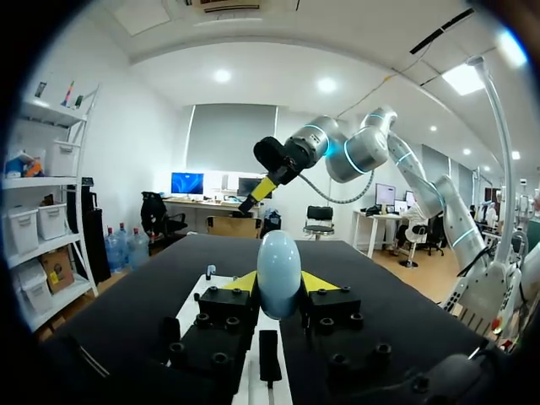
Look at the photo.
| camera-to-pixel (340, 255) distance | 565 millimeters |
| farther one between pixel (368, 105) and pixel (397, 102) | Pixel (368, 105) |
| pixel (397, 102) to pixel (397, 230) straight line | 2119 millimeters |
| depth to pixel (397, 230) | 2598 millimeters |
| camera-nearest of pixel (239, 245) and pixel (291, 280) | Pixel (291, 280) |
